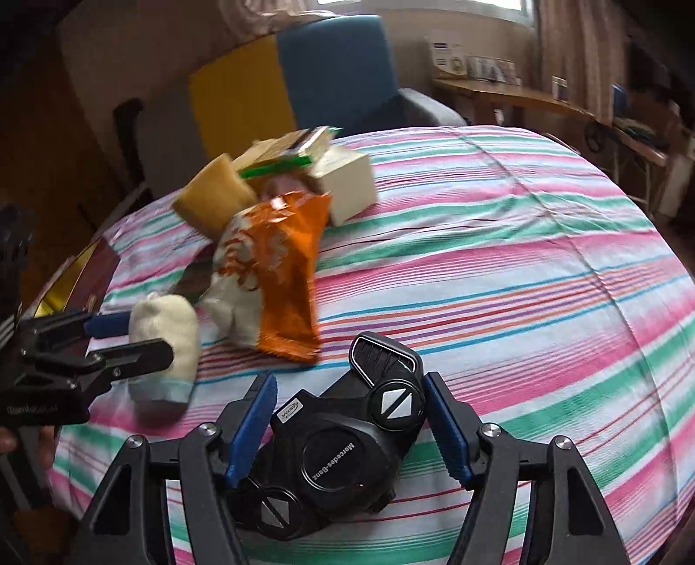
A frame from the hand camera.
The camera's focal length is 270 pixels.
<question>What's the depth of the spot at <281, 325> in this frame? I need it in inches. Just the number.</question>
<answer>5.7</answer>
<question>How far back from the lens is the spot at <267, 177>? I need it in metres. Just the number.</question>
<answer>0.191</answer>
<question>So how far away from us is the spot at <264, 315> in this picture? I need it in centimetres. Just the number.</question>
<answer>14.8</answer>
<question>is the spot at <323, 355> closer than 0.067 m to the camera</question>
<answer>No.</answer>
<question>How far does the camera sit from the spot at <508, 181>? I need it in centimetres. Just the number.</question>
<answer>21.9</answer>
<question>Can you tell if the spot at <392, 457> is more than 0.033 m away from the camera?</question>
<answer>Yes.</answer>
